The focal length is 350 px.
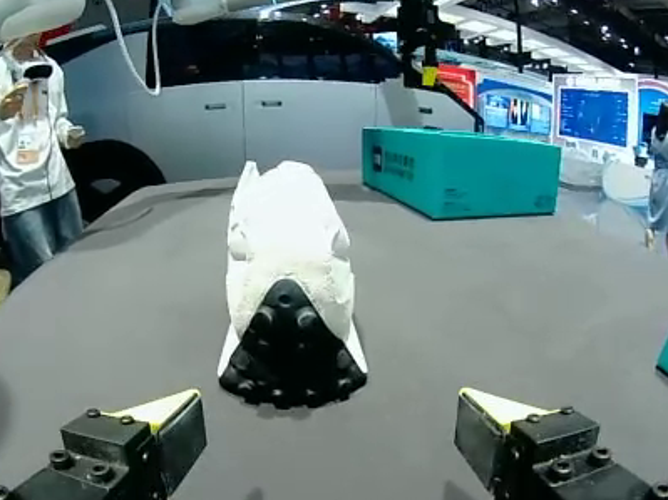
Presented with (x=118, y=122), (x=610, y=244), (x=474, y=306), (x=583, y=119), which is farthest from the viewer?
(x=583, y=119)

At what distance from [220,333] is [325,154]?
2594 millimetres

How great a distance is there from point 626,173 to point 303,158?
5.160 meters

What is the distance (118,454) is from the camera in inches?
2.33

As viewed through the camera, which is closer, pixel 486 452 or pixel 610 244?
pixel 486 452

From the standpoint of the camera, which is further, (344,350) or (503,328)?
(503,328)

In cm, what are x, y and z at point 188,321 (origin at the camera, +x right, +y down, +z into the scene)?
(-12.1, 5.9, 27.4)

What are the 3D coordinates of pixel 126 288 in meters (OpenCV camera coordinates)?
(-0.219, 0.038, 0.329)

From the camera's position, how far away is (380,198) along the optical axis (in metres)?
0.716

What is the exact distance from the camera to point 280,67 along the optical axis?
247.9cm

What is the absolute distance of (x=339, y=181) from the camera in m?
0.908

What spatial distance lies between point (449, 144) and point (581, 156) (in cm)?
687.0

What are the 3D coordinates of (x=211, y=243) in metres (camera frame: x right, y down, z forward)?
(-0.166, -0.010, 0.463)

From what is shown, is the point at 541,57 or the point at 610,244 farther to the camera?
the point at 541,57

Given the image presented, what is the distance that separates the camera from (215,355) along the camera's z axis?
9.17 inches

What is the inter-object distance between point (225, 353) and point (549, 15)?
7.435m

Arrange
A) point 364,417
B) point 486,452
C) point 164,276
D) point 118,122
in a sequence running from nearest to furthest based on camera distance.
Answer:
point 486,452 → point 364,417 → point 164,276 → point 118,122

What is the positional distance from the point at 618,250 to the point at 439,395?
0.471 meters

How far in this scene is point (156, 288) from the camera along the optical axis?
331 millimetres

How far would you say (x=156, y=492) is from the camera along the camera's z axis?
0.224ft

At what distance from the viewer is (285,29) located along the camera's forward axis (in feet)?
7.806

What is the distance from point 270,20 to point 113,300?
274.3cm

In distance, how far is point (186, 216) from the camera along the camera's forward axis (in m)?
0.608
